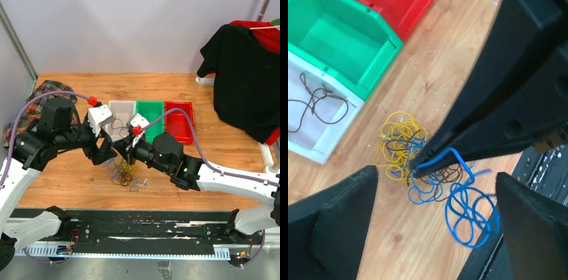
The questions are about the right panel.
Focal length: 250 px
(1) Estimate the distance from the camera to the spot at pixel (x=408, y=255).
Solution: About 0.407 m
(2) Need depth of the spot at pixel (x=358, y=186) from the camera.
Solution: About 0.117 m
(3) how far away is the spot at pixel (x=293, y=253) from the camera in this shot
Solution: About 0.066 m
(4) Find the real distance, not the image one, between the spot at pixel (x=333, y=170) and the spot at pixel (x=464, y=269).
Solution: About 0.272 m
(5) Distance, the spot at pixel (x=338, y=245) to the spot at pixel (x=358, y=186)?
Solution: About 0.029 m
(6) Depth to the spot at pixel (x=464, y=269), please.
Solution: About 0.406 m
